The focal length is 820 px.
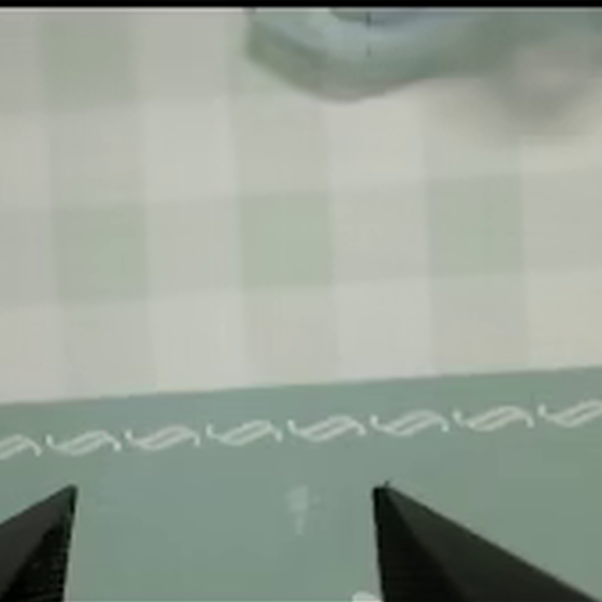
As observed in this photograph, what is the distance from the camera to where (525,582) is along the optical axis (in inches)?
5.58

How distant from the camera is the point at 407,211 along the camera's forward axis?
0.356 meters

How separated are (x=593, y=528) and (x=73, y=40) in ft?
0.992

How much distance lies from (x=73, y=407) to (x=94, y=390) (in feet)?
0.040

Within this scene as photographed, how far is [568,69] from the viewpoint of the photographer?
0.361 meters

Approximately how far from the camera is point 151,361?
1.140 ft

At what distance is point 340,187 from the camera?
35.5 cm

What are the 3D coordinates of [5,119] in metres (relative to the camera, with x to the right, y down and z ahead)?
(-0.128, -0.079, 0.348)

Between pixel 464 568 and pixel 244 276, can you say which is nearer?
pixel 464 568

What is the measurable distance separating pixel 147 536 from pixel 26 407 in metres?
0.077

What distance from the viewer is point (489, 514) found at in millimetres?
351

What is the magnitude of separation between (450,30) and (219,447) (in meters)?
0.201

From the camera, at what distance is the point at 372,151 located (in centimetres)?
35.6

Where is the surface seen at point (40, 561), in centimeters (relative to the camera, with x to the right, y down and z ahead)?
(-5.2, 5.2, 15.8)

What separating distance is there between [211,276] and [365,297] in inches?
2.60

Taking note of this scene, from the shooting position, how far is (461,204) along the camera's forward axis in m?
0.357

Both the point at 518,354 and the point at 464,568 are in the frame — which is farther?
the point at 518,354

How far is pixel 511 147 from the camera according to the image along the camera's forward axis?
35.9 centimetres

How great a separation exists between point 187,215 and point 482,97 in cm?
13.4

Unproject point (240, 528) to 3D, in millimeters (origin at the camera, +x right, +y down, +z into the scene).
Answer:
(-26, 98, 345)

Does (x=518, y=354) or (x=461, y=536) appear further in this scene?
(x=518, y=354)
